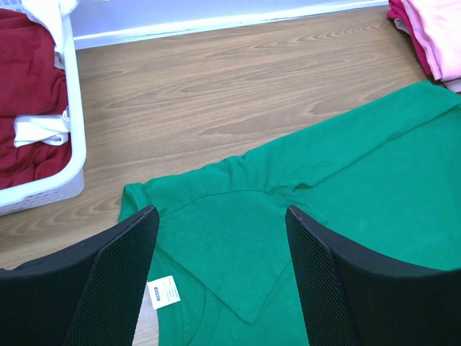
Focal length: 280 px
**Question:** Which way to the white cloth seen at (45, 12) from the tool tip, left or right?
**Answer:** With respect to the fingers, the white cloth seen at (45, 12) is located on the left.

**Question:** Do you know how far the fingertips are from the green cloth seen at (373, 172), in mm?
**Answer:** The gap between the jaw tips and the green cloth seen at (373, 172) is about 355mm.

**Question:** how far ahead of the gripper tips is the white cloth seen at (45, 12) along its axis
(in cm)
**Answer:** Looking down the gripper's axis, the fingertips are behind the white cloth seen at (45, 12) by 30.6cm.

